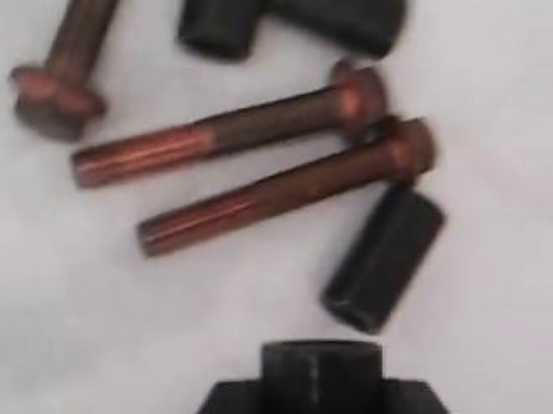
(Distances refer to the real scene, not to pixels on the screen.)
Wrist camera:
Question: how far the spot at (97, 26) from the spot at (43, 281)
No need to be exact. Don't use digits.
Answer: five centimetres

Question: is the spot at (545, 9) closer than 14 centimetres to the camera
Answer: no

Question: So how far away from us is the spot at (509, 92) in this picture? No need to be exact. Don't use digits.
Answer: twenty-one centimetres

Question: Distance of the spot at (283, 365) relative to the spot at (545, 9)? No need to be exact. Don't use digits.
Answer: fourteen centimetres

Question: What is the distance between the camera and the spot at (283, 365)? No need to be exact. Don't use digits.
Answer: ten centimetres

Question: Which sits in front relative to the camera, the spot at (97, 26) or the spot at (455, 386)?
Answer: the spot at (97, 26)

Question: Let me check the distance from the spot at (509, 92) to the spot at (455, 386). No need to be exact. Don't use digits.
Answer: seven centimetres

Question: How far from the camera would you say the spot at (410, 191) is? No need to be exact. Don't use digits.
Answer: eighteen centimetres

